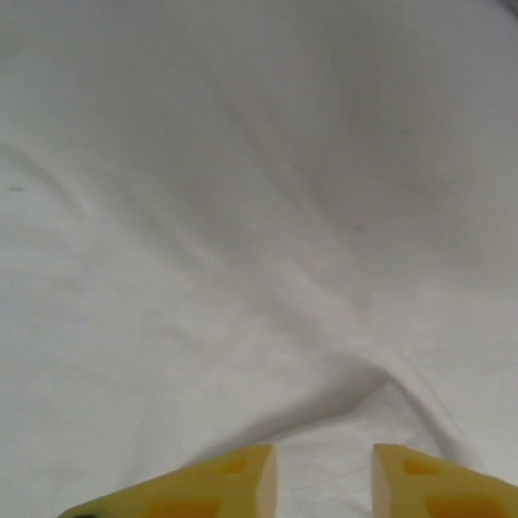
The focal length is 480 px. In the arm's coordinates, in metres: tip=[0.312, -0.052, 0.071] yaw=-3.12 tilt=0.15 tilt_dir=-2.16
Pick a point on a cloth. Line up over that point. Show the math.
Cloth: at (325, 229)
Going straight down, the gripper lands at: (307, 349)
Gap right in the picture ≈ 0.006 m
Gap up in the picture ≈ 0.037 m
Picture right, in the arm's axes = (cos(yaw), sin(yaw)) = (cos(-3.12), sin(-3.12)) = (-1.000, -0.022)
Picture up, in the arm's axes = (-sin(yaw), cos(yaw)) = (0.022, -1.000)
Move = gap right · picture right + gap up · picture up = 0.006 · (-1.000, -0.022) + 0.037 · (0.022, -1.000) = (-0.005, -0.037) m
Goal = tip + move = (0.312, -0.052) + (-0.005, -0.037) = (0.307, -0.089) m
Distance to move = √((-0.005)² + (-0.037)²) = 0.037 m
Lined up to begin with (within 0.02 m)? 0.037 ≥ 0.02, so no
